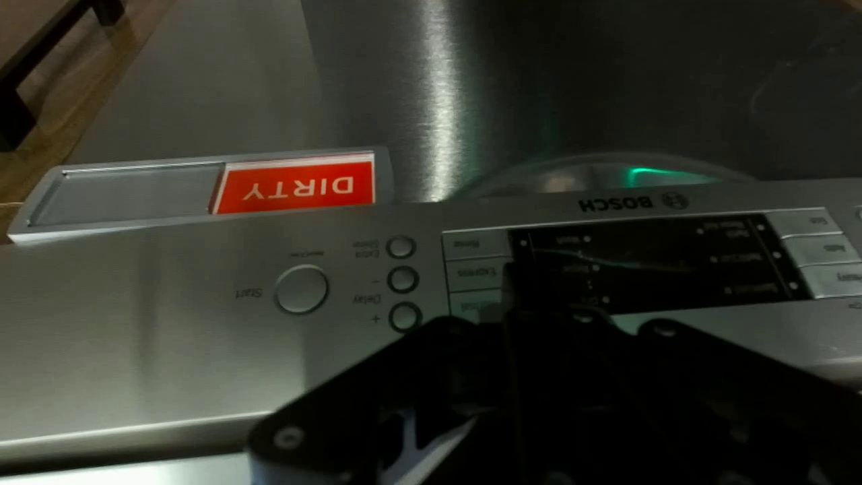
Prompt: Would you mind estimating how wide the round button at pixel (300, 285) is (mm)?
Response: Just about 21mm.

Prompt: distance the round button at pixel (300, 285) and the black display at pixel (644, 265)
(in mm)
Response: The distance is about 142mm.

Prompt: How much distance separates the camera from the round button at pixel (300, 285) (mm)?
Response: Maybe 199mm.

